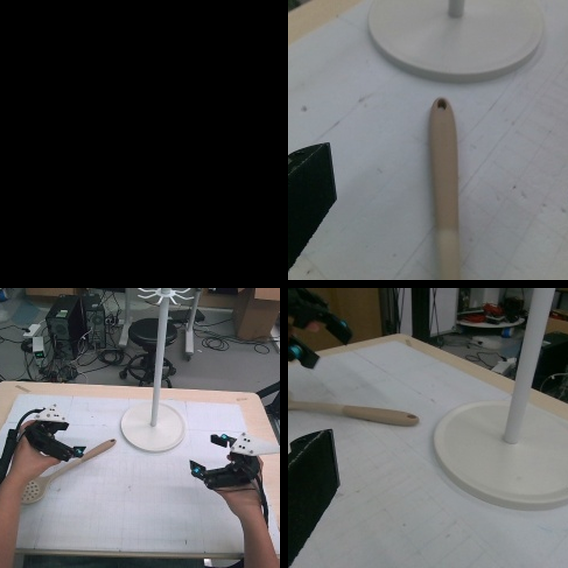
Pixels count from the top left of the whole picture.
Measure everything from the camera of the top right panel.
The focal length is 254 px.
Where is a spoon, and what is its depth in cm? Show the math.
Pixel: (444, 188)
Endpoints: (431, 190), (456, 188)
Apparent size = sqrt((456 - 431)^2 + (190 - 188)^2) = 25 px
Physical size: about 1.9 cm
Distance = focal length * physical size / apparent size = 254 * 1.9 / 25 = 19.3 cm
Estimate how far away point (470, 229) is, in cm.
18.2
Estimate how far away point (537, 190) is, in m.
0.199
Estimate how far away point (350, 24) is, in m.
0.313
